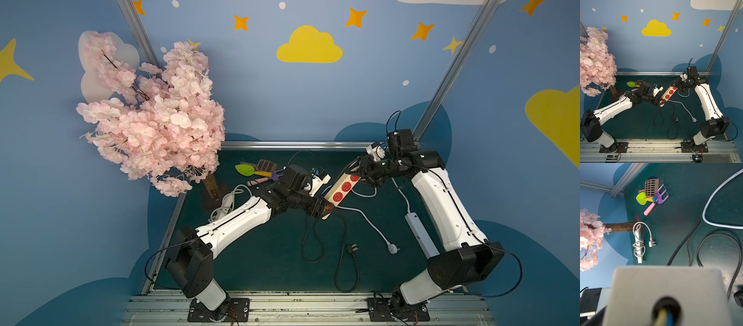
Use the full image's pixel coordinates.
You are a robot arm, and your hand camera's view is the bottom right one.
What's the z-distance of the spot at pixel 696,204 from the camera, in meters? 0.335 m
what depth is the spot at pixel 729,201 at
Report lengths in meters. 0.261 m
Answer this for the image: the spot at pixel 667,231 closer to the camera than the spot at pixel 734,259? no
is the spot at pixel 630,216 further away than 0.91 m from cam no
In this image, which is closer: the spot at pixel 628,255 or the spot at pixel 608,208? the spot at pixel 608,208
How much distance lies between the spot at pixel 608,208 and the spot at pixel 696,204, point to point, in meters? 0.699 m
